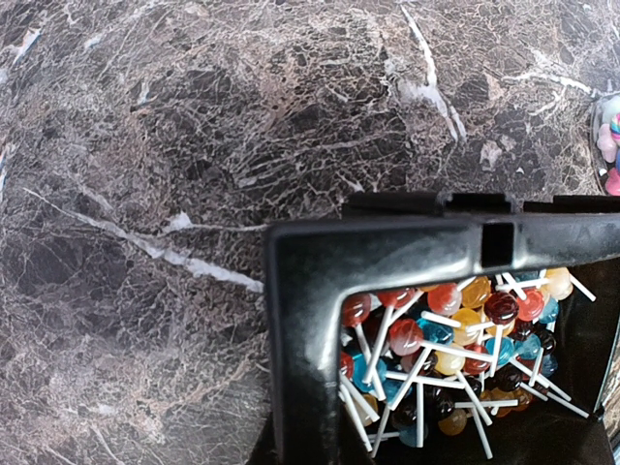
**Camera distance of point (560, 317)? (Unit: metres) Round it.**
0.14 m

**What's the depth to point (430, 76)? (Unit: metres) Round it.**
0.13 m

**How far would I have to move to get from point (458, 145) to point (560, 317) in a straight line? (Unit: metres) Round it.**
0.11 m

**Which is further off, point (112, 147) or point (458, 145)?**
point (458, 145)

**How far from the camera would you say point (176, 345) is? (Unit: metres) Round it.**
0.13 m

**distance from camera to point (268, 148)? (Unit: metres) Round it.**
0.13 m

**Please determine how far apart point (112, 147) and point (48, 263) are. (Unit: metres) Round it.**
0.06 m

